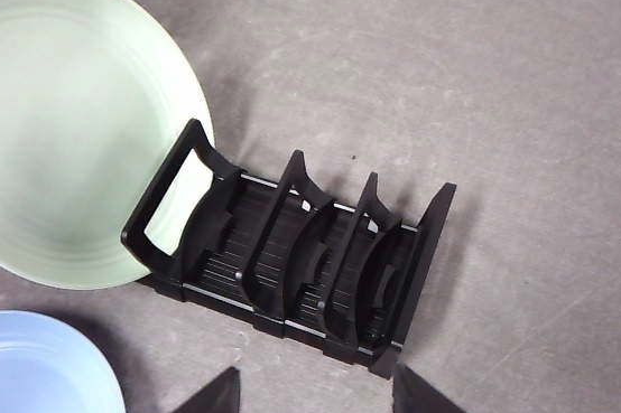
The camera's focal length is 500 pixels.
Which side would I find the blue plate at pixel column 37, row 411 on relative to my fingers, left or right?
left

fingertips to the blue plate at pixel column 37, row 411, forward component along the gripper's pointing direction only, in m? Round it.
0.18m from the fingertips.

